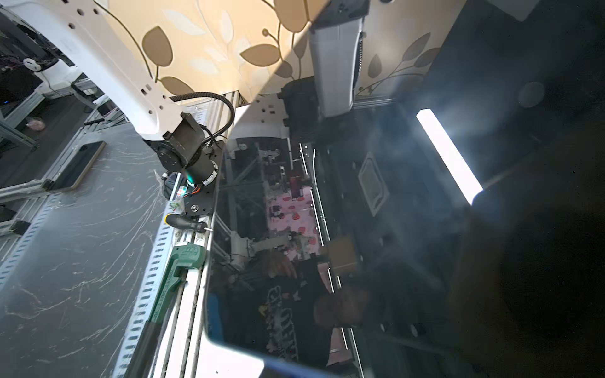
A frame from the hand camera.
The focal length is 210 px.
The 3D distance between the spot at (259, 47) and the spot at (272, 45) comes to 1.5 in.
Measured from the camera, the spot at (74, 292) is 15.6 in away.
The distance from the camera to the spot at (165, 140) comes out to 13.6 in.
Of the spot at (259, 47) and the spot at (340, 342), nearest the camera position is the spot at (340, 342).
The range from the camera to the spot at (126, 76) is 11.1 in.
Of the spot at (272, 45) and the spot at (331, 364), the one in front from the camera's view is the spot at (331, 364).
